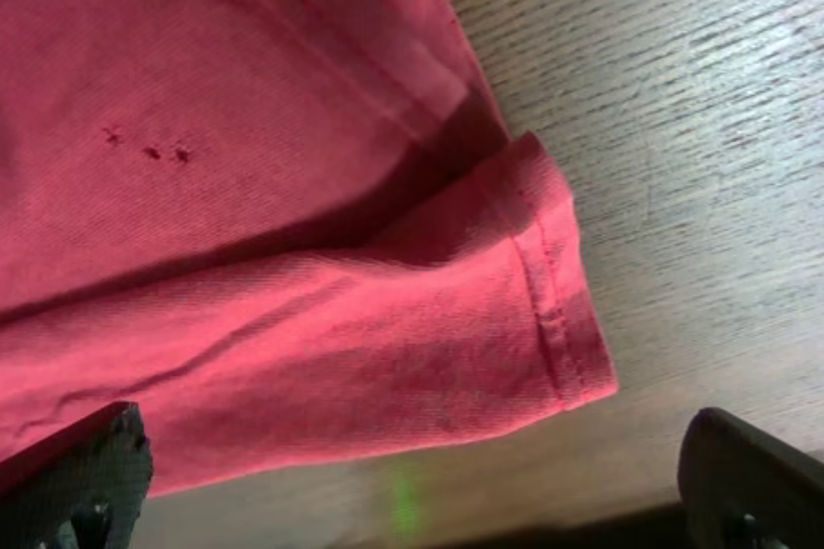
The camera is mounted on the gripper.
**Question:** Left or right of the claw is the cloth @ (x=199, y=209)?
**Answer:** left

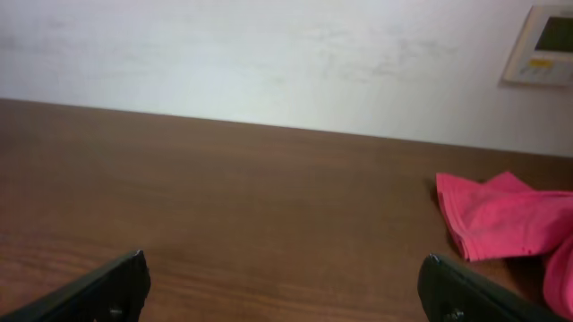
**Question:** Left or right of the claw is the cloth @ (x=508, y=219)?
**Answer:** right

